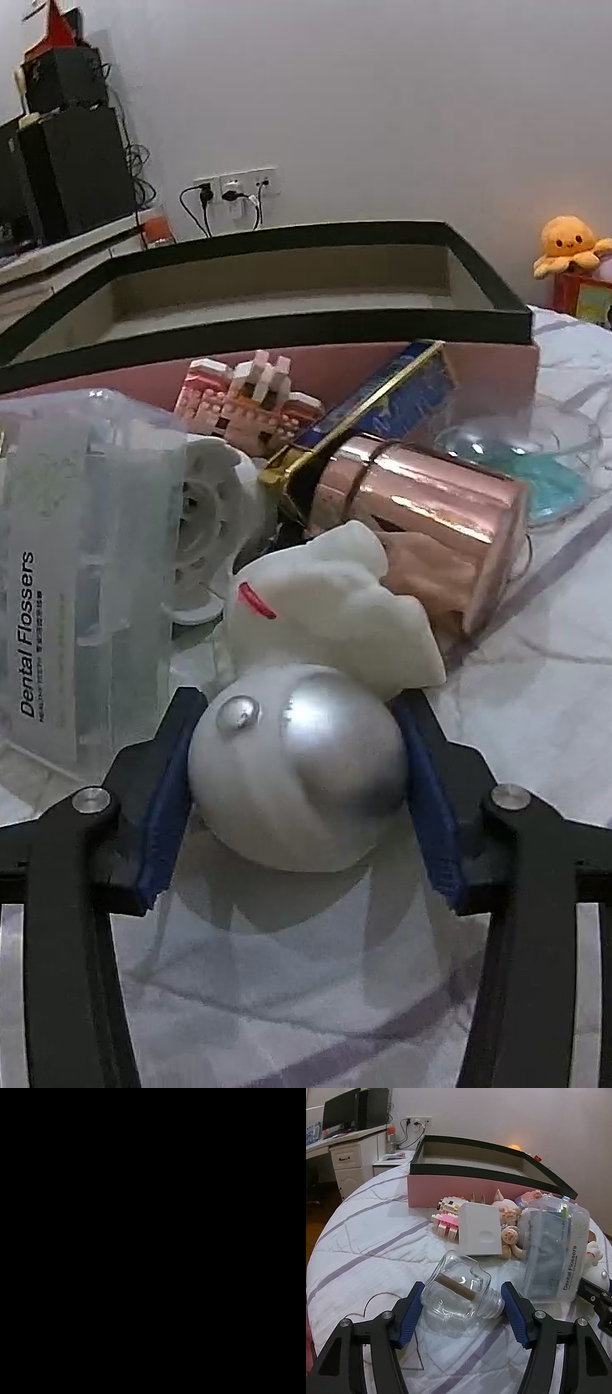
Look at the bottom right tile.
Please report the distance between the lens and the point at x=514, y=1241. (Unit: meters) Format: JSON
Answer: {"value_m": 0.143}
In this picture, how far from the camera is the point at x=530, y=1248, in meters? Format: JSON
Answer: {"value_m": 0.118}
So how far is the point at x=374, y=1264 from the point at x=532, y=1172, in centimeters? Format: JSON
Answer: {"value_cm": 38.7}
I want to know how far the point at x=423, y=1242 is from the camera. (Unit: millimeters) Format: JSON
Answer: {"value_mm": 150}
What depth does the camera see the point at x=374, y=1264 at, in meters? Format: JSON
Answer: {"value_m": 0.122}
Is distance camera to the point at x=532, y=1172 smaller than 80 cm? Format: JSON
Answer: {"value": true}
